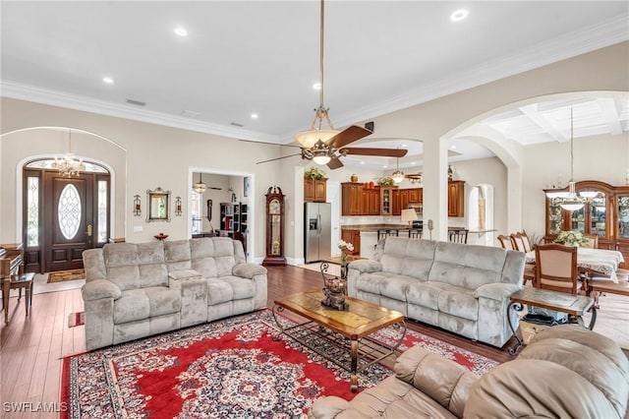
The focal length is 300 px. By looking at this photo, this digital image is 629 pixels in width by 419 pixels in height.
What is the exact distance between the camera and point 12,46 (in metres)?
3.64

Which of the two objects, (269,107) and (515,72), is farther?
(269,107)

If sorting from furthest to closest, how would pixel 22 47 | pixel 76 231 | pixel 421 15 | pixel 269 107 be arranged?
pixel 76 231 → pixel 269 107 → pixel 22 47 → pixel 421 15

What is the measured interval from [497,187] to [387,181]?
10.6 feet

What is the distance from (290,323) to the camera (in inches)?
153

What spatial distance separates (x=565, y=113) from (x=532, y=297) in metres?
4.28

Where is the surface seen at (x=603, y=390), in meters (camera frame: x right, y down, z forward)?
(0.87, 0.55, 0.92)

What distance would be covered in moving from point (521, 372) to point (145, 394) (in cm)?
263

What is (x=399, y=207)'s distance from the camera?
10906 mm

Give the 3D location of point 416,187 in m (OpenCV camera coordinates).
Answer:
(3.52, -0.77, 10.52)

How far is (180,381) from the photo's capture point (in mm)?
2598

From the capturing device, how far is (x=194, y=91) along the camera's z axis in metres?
5.06

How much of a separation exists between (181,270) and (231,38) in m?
3.03

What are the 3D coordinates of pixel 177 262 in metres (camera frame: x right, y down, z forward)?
(-1.94, 0.74, 4.30)

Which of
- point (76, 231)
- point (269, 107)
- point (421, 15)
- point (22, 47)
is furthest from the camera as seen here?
point (76, 231)

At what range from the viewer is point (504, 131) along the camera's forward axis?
21.9 ft

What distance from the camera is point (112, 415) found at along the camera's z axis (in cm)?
217

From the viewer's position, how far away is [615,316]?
166 inches

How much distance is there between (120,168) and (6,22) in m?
4.97

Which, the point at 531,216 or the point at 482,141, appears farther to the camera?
the point at 531,216

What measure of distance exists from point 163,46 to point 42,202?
5735 millimetres

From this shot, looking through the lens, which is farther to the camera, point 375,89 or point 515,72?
point 375,89

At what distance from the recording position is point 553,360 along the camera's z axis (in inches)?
42.0
